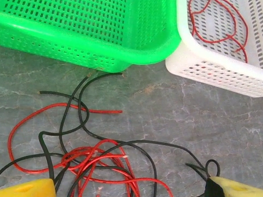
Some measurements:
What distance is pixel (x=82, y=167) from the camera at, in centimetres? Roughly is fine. 24 cm
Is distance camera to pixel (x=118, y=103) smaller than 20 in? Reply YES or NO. YES
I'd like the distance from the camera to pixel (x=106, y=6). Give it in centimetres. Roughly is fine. 35 cm
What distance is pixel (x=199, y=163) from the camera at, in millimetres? 306 mm
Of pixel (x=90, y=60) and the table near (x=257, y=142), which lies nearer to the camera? pixel (x=90, y=60)
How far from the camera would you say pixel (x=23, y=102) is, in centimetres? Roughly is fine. 25 cm
